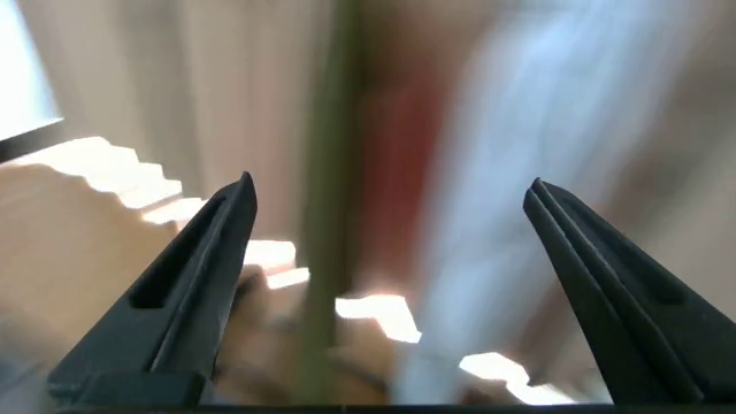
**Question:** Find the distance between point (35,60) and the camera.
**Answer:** It's about 88.1 centimetres away.

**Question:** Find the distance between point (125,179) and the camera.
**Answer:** It's about 106.1 centimetres away.

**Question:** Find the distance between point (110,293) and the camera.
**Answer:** It's about 99.2 centimetres away.

